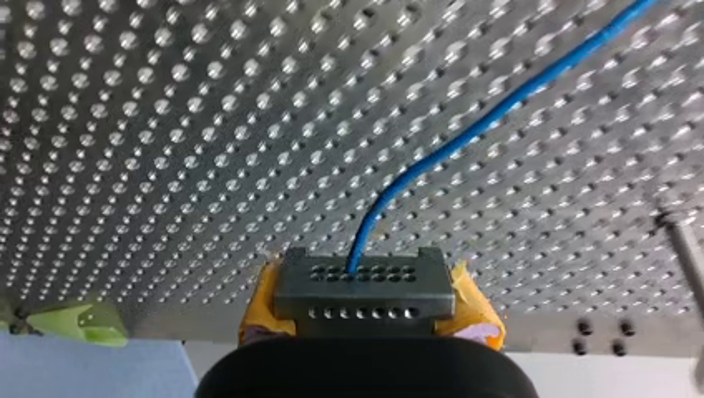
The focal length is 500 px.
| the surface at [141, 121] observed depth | 288 mm |
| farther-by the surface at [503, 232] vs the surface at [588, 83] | 79 mm |
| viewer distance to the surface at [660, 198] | 280 mm |
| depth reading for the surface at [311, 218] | 329 mm |
